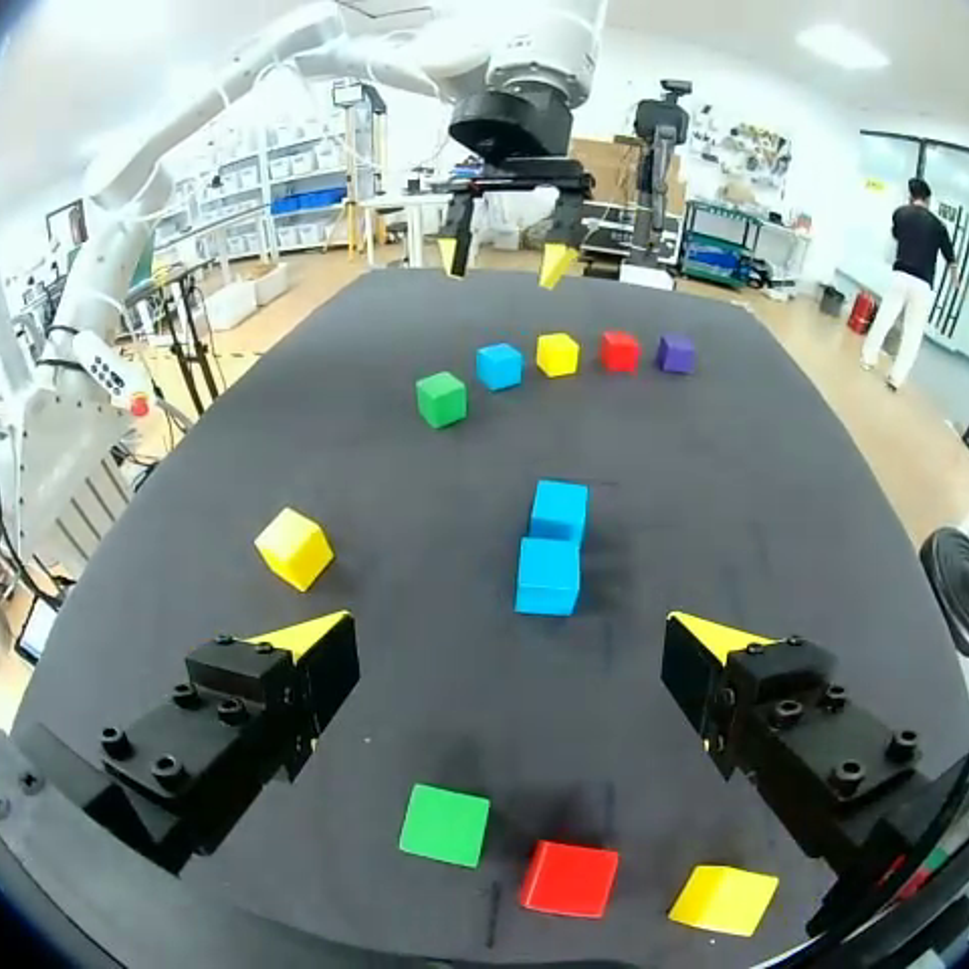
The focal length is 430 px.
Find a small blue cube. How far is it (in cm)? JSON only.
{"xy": [546, 564], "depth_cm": 21.1}
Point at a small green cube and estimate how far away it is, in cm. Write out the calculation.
Pixel: (443, 394)
Endpoints: (433, 377), (451, 422)
Size in pixels = √((451 - 433)² + (422 - 377)²) = 48 px
True size ≈ 3.9 cm
Depth = focal length · true size / size in pixels = 430 · 3.9 / 48 = 34.9 cm
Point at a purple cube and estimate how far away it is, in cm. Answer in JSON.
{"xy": [677, 354], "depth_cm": 42.0}
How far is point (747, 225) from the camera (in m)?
3.28
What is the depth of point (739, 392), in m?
0.42
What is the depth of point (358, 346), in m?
0.44
